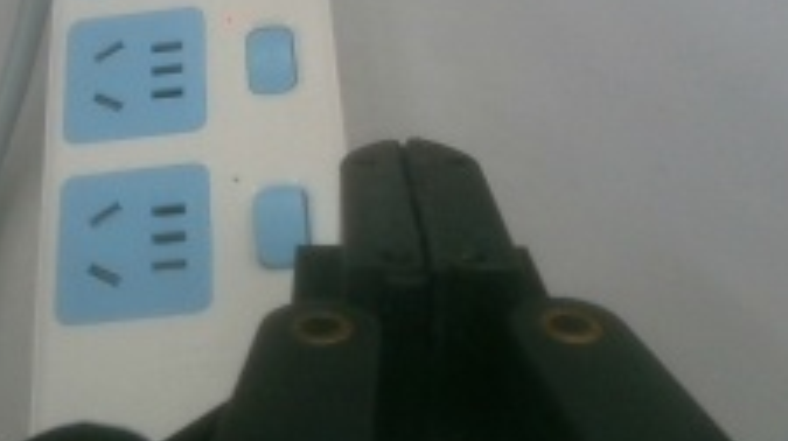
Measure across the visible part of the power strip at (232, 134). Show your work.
Physical size ~ 7.2 cm
Edges: (45, 125), (346, 141)
Size in the image = sqrt((346 - 45)**2 + (141 - 125)**2) = 301 px
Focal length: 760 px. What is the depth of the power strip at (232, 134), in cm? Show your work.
Distance = focal length * physical size / size in the image = 760 * 7.2 / 301 = 18.2 cm
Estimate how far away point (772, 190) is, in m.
0.195
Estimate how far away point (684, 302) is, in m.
0.186
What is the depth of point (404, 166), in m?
0.115
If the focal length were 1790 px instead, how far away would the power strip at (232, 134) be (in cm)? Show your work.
Distance = focal length * physical size / size in the image = 1790 * 7.2 / 301 = 42.8 cm
